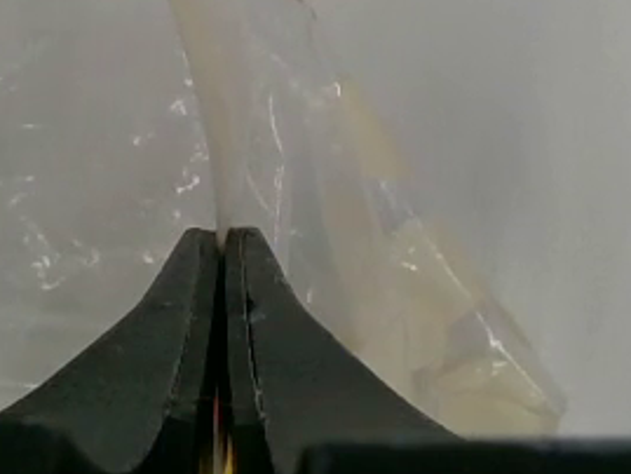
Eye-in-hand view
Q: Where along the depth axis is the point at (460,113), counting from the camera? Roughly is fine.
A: 32 centimetres.
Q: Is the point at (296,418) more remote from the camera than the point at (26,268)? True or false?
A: False.
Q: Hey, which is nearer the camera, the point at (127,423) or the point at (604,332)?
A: The point at (127,423).
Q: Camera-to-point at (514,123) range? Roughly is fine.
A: 33 centimetres.
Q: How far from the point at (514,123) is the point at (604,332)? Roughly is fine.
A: 8 centimetres.
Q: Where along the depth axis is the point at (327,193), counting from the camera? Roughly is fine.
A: 32 centimetres.
